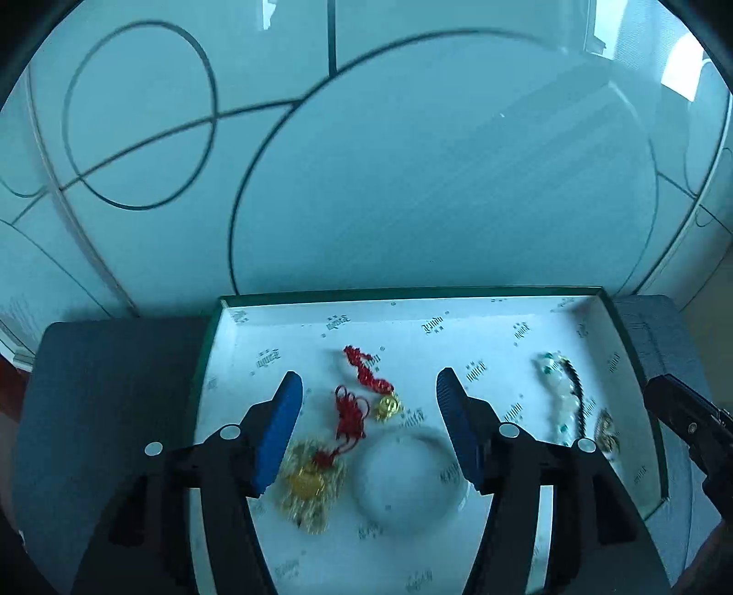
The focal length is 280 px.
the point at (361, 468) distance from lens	15 centimetres
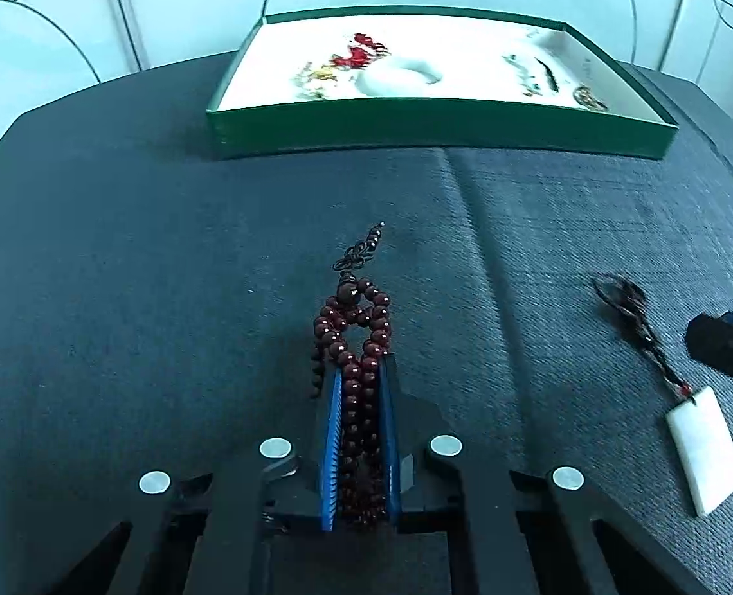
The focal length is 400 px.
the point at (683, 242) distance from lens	19 centimetres
